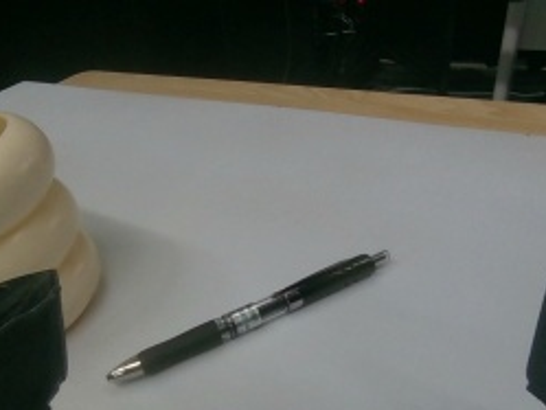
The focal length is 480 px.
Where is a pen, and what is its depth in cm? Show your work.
Pixel: (349, 270)
Endpoints: (109, 380), (387, 254)
Size in the image = √((387 − 109)² + (380 − 254)²) = 305 px
True size ≈ 14.9 cm
Depth = focal length × true size ÷ size in the image = 480 × 14.9 ÷ 305 = 23.4 cm
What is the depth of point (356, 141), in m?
0.358
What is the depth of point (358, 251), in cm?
26.2
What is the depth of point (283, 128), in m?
0.395
